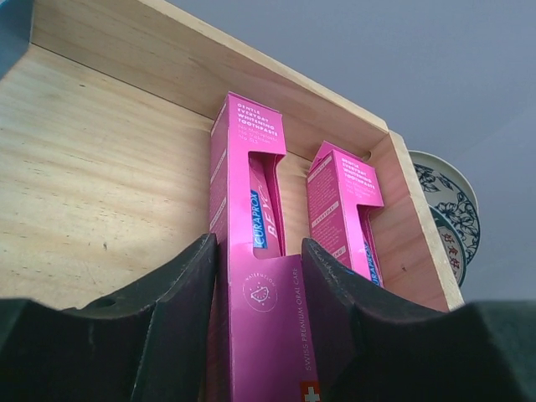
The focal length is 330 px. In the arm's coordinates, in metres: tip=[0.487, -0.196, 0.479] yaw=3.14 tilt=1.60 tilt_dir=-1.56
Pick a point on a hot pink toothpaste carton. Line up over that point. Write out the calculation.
Hot pink toothpaste carton: pixel (263, 359)
Where the gripper would land: (256, 245)
Offset right in the image ≈ 0.000 m
Offset up in the image ≈ -0.050 m
Image right, in the arm's axes = (cos(yaw), sin(yaw)) = (cos(3.14), sin(3.14)) = (-1.000, 0.002)
Image up, in the arm's axes = (-sin(yaw), cos(yaw)) = (-0.002, -1.000)
Move = offset right × image right + offset up × image up = 0.000 × (-1.000, 0.002) + (-0.050) × (-0.002, -1.000) = (0.000, 0.050) m
Target = tip + move = (0.487, -0.196) + (0.000, 0.050) = (0.487, -0.146) m
Distance to move = √(0.000² + 0.050²) = 0.050 m
Lined up already (within 0.02 m)? 0.050 ≥ 0.02, so no
